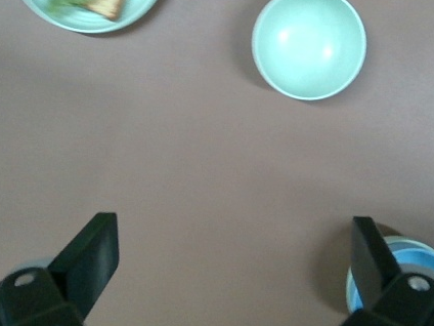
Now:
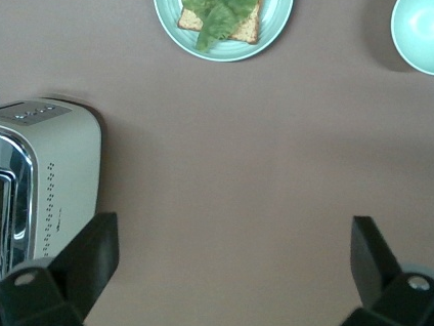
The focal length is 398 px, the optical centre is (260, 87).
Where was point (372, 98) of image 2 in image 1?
[227, 109]
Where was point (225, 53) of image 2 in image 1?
[78, 23]
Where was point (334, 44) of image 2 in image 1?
[200, 42]
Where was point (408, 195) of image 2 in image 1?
[245, 221]
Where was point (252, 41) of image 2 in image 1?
[110, 16]
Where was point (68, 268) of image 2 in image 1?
on the gripper
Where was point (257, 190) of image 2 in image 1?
[83, 182]
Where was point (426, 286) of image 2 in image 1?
on the gripper
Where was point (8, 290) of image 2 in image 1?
on the gripper
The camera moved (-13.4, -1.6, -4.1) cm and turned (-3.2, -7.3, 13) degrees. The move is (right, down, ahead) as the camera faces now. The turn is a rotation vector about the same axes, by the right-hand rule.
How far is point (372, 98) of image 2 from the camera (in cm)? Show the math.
Same point in image 1: (227, 109)
Lens distortion: small
Corrected for the turn = (227, 109) rotated by (3.2, 7.3, -13) degrees = (281, 88)
Disparity in x = 281 − 372 = -91 px
Pixels from centre = 281 − 260 = 21 px
Depth = (focal length × move right − pixels from centre × move ahead) ÷ disparity = (398 × (-13.4) − 21 × (-4.1)) ÷ (-91) = (-5333.2 − (-86.1)) ÷ (-91) = -5247.1 ÷ (-91) = 57.7 cm
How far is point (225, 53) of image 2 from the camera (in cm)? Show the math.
Same point in image 1: (78, 23)
Lens distortion: small
Corrected for the turn = (78, 23) rotated by (3.2, 7.3, -13) degrees = (123, 39)
Disparity in x = 123 − 225 = -102 px
Pixels from centre = 123 − 260 = -137 px
Depth = (focal length × move right − pixels from centre × move ahead) ÷ disparity = (398 × (-13.4) − (-137) × (-4.1)) ÷ (-102) = (-5333.2 − 561.7) ÷ (-102) = -5894.9 ÷ (-102) = 57.8 cm
